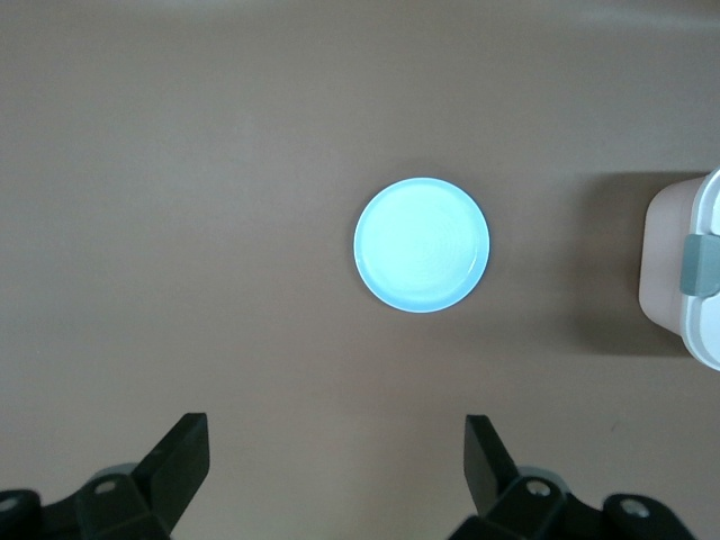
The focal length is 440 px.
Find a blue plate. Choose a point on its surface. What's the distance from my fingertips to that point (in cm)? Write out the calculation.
Where the fingertips would meet: at (336, 439), depth: about 16.4 cm
Blue plate: at (421, 233), depth: about 61.1 cm
Ahead = object depth - fingertip depth = 61.1 - 16.4 = 44.7 cm
Right of the fingertips: about 9.1 cm
Down from the fingertips: about -12.0 cm
Total distance = sqrt(ahead^2 + right^2 + down^2) = sqrt(44.7^2 + 9.1^2 + (-12.0)^2) = 47.2 cm
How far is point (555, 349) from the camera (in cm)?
63.1
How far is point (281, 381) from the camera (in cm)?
65.9
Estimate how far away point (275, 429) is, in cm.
67.0
